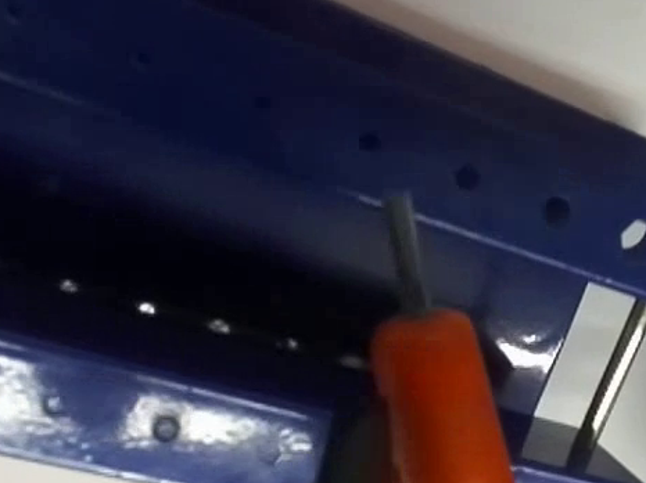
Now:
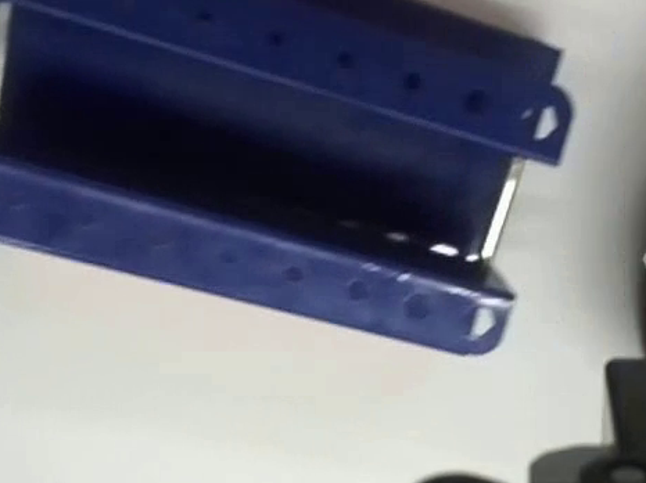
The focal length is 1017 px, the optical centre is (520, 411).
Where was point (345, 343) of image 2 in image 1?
out of view
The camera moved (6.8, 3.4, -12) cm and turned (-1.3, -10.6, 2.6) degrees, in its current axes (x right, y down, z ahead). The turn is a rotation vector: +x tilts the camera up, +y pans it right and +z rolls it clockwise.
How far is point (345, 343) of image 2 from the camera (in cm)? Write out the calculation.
Same point in image 1: out of view, so can't triangulate
Estimated depth ≈ 44.0 cm
